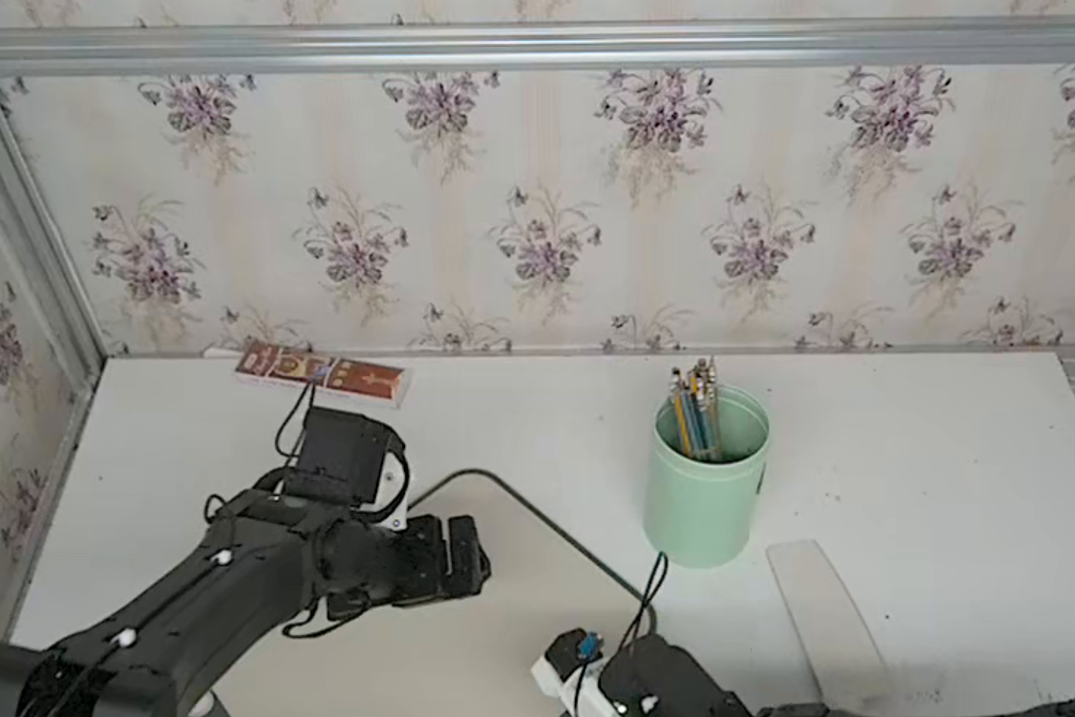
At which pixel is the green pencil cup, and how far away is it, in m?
(699, 511), 1.016 m
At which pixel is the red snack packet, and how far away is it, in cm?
(261, 362), 120.5 cm
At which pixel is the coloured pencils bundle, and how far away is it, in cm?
(693, 397), 95.4 cm
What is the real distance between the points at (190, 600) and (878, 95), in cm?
82.0
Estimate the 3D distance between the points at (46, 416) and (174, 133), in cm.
35.0
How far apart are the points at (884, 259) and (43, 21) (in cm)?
87.3
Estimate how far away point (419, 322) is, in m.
1.24
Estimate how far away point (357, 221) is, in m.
1.15
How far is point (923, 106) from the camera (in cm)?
105.6
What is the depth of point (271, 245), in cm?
116.7
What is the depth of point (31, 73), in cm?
101.7
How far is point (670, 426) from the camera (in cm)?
98.5
